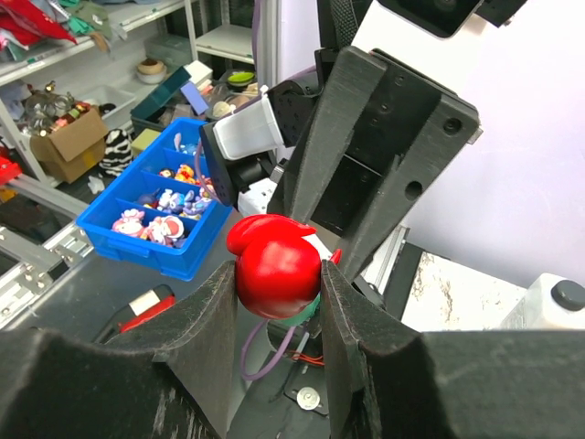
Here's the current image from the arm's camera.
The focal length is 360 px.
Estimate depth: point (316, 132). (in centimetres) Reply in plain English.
Point (316, 132) sits 16.4cm from the camera.

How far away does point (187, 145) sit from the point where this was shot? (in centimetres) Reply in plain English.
Relative to the camera, point (187, 145) sits at a depth of 76.2cm.

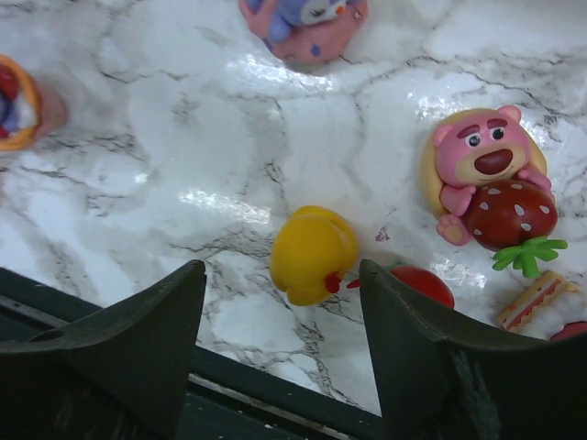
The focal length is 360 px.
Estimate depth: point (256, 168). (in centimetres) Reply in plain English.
Point (256, 168) sits 20.0cm from the camera.

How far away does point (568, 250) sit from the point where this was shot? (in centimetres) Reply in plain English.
Relative to the camera, point (568, 250) sits at a depth of 17.8cm.

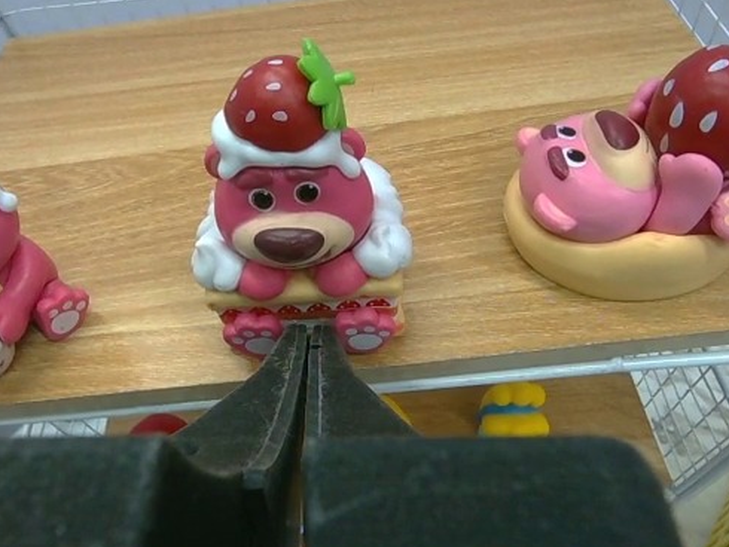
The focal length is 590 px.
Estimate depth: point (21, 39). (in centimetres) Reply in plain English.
Point (21, 39) sits 25.9cm from the camera.

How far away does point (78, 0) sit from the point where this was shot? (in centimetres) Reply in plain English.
Relative to the camera, point (78, 0) sits at a depth of 25.4cm.

